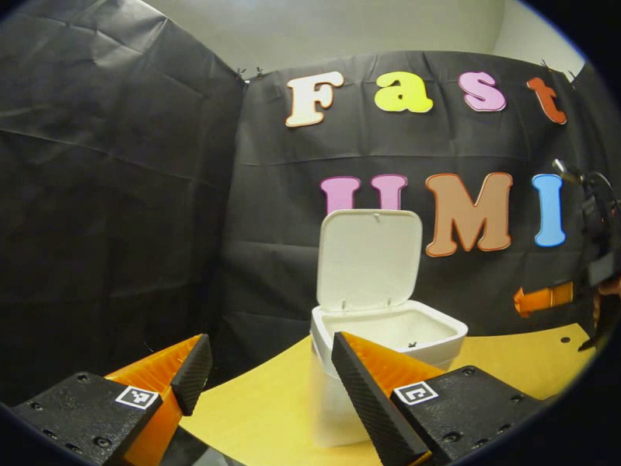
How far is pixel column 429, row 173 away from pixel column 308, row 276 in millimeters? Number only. 612
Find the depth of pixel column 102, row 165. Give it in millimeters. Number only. 398
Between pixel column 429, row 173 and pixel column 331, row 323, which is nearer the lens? pixel column 331, row 323
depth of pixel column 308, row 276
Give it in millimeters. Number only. 936
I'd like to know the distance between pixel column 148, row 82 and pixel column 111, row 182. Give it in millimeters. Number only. 367
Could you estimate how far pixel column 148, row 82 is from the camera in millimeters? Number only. 465
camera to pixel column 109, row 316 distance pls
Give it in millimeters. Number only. 438
